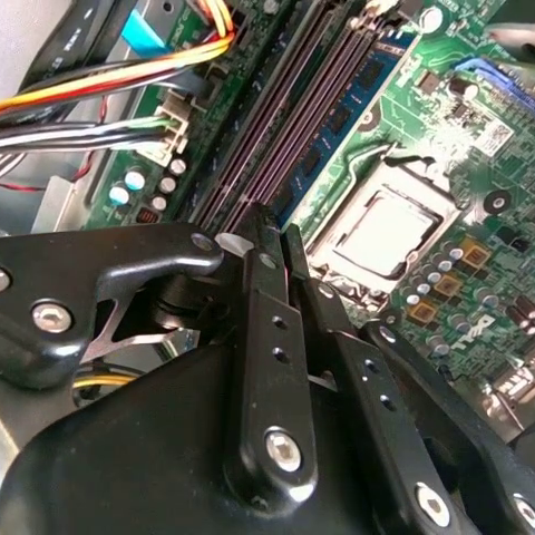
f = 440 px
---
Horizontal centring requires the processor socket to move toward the left.
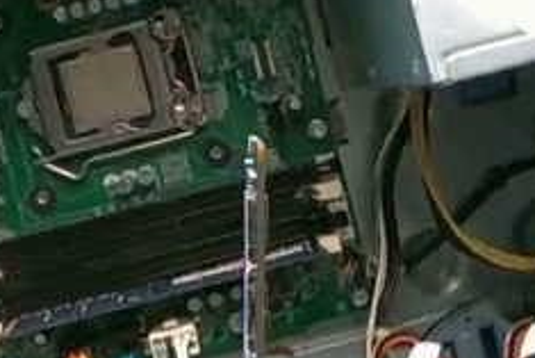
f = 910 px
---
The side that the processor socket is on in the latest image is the left.
